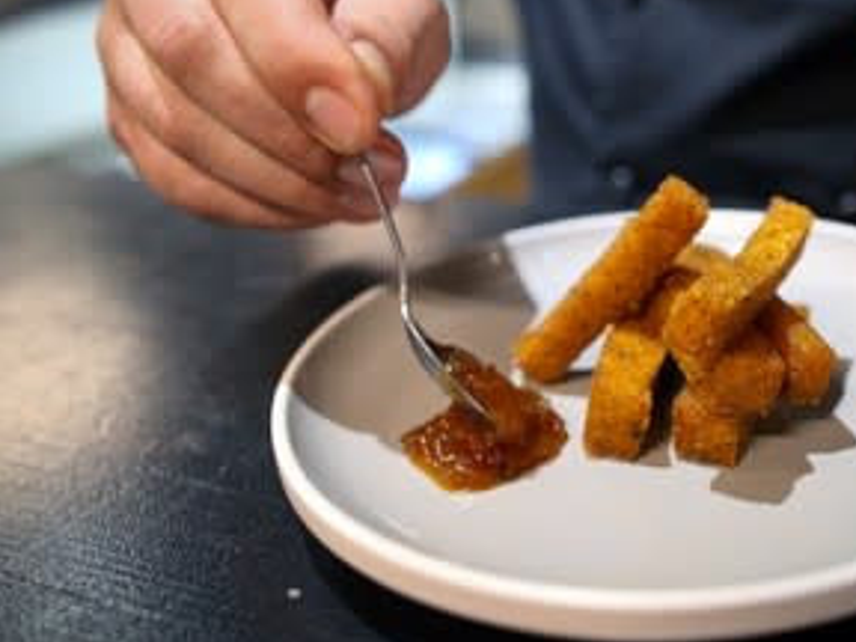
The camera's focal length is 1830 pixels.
> How far away from the viewer does the metal spoon seen at (411, 322) sit? Roughly is fine. Spell it out.
five hundred fourteen millimetres
> Please determine how far apart the spot at (738, 414) and the stack of fried fries seen at (685, 328) are. Roughly is fine. Spell it out.
twenty-six millimetres
> camera to the white ceramic plate seen at (667, 515) distance pls
Roughly is fine. Spell it out.
four hundred fifty-one millimetres
> closer one? the spot at (631, 159) / the spot at (738, 414)
the spot at (738, 414)
> So how far away from us is the golden fried polenta fry seen at (613, 280) in this picture? Roughly is fine. Spell it out.
four hundred ninety-nine millimetres
> How distant is the golden fried polenta fry seen at (613, 280) from the metal spoon seen at (411, 322)? Roughly is fine. Spell it out.
sixty millimetres
